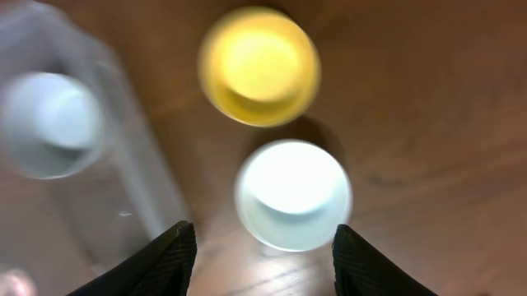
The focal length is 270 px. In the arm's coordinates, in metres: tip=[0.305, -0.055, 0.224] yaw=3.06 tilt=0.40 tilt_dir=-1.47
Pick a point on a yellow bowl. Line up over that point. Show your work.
Yellow bowl: at (258, 56)
Going straight down, the gripper lands at: (276, 167)
Error right in the picture ≈ -0.022 m
Error up in the picture ≈ 0.137 m
Picture right, in the arm's axes = (cos(yaw), sin(yaw)) = (cos(3.06), sin(3.06)) = (-0.997, 0.082)
Picture up, in the arm's axes = (-sin(yaw), cos(yaw)) = (-0.082, -0.997)
Move = error right × picture right + error up × picture up = -0.022 × (-0.997, 0.082) + 0.137 × (-0.082, -0.997) = (0.011, -0.138) m
Goal = tip + move = (0.305, -0.055) + (0.011, -0.138) = (0.316, -0.193) m
Distance to move = √(0.011² + (-0.138)²) = 0.138 m
Lined up before the move (within 0.02 m)? 0.138 ≥ 0.02, so no
